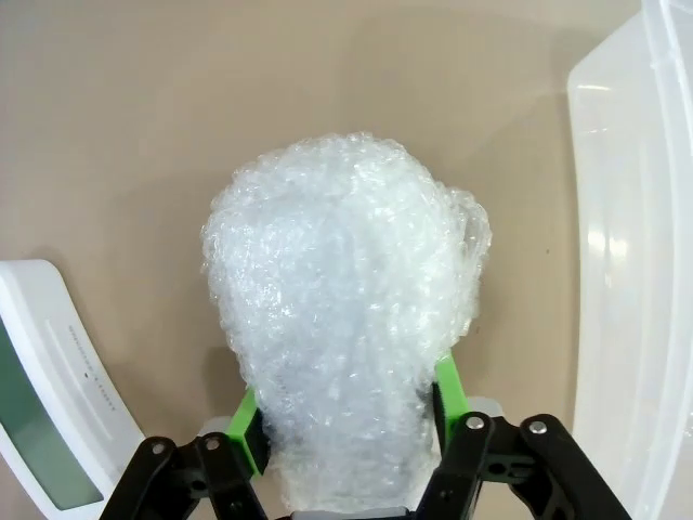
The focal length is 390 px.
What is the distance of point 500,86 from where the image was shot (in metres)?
0.191

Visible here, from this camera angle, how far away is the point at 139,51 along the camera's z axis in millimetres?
164

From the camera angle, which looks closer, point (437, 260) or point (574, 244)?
point (437, 260)

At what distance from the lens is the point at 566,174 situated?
200 mm

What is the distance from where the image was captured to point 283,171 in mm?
106

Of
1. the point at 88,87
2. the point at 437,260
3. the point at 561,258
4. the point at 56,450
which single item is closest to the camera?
the point at 437,260

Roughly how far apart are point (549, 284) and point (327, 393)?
15.5cm

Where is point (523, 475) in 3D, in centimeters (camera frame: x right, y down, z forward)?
(4.8, 5.7, 9.0)

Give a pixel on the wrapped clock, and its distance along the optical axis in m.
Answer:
(347, 325), 0.106 m

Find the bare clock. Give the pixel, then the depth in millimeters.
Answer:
(49, 433), 130 millimeters

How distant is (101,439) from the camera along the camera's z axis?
14.2cm

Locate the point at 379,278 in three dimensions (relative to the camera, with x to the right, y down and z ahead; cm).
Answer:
(0.8, 0.3, 10.4)

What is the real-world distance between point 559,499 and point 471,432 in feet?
0.102

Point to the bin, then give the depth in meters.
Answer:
[629,270], 0.155 meters

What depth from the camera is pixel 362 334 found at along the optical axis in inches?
4.18

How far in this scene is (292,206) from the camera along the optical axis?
103 mm

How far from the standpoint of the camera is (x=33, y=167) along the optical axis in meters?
0.161

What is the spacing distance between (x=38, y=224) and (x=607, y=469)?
1.115 ft

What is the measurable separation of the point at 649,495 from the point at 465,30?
0.257 metres

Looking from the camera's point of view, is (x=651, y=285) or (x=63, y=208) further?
(x=63, y=208)
